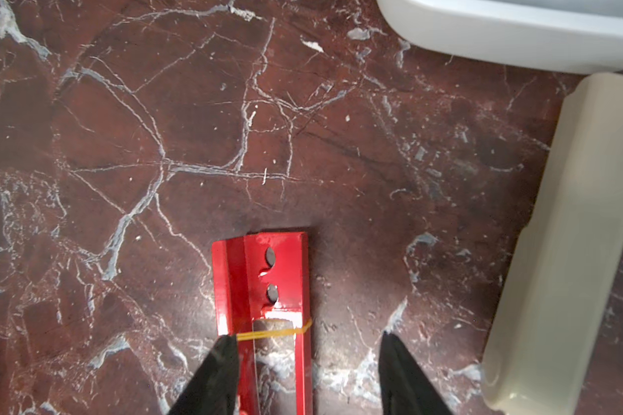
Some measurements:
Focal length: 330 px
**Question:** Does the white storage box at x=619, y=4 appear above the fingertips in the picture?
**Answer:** Yes.

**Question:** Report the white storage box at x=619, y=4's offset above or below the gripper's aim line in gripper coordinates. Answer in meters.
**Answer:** Up by 0.079 meters.

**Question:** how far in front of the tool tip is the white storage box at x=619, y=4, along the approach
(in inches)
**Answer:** 4.9 inches.

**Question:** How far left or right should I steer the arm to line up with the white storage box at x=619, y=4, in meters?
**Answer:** Right by 0.159 meters.

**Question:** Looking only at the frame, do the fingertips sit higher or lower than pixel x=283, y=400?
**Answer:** Higher.

